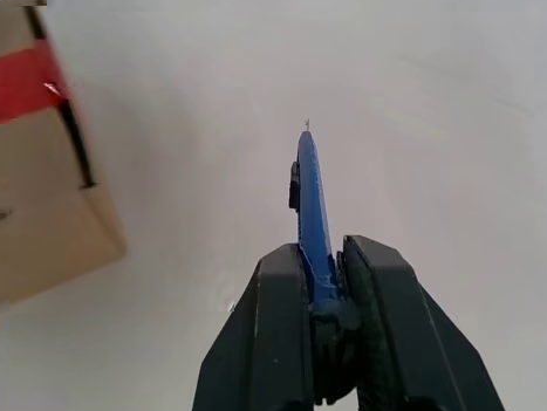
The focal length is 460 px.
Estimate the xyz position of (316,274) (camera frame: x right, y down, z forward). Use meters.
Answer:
(0.008, 0.012, 0.083)

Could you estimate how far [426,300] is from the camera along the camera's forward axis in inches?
2.75

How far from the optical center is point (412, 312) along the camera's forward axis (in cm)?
6.7

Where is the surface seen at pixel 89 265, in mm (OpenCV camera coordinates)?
(-91, 30, 235)

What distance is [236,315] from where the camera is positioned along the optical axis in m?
0.071

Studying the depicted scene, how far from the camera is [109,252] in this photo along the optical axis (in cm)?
23.4

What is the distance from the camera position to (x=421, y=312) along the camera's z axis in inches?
2.63

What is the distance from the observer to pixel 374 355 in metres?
0.065

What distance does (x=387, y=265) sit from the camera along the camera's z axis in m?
0.077

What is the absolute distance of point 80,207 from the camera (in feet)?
0.641

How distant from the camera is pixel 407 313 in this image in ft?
0.217

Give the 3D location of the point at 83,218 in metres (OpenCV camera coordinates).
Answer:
(-0.080, 0.006, 0.201)
